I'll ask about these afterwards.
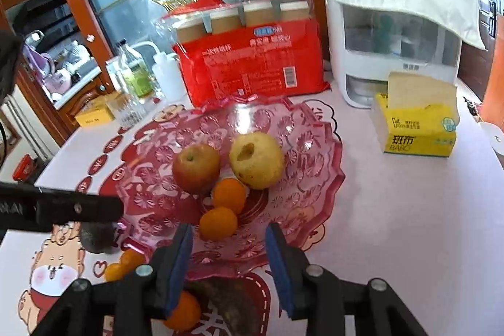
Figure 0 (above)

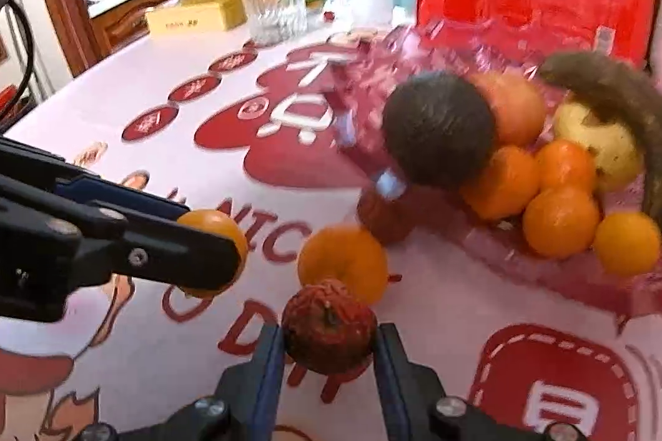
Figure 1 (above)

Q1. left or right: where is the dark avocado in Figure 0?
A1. left

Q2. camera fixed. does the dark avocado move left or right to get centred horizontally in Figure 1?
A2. left

